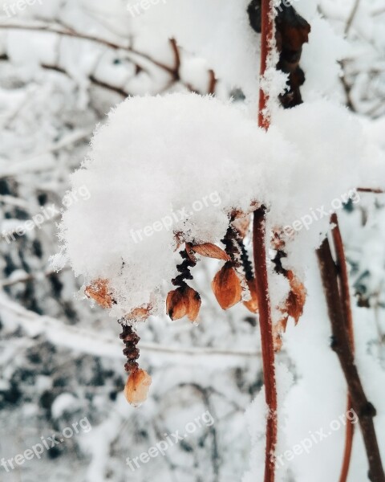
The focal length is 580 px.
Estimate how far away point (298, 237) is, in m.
0.18
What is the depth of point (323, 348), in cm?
24.1
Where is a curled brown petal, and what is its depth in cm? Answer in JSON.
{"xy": [183, 303], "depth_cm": 14.1}
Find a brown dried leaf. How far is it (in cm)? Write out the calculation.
Pixel: (295, 297)
Edge pixels: (291, 271), (296, 324)
Span in pixels = sqrt((296 - 291)^2 + (324 - 271)^2) = 53 px
Real span: about 1.6 cm
Distance from the camera = focal length * real span / span in pixels = 580 * 1.6 / 53 = 17.5 cm
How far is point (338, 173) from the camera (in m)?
0.17
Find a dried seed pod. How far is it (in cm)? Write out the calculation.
Pixel: (227, 287)
Edge pixels: (225, 263), (228, 308)
Span in pixels = sqrt((228 - 225)^2 + (308 - 263)^2) = 45 px
Real span: about 1.1 cm
Distance from the camera = focal length * real span / span in pixels = 580 * 1.1 / 45 = 14.2 cm
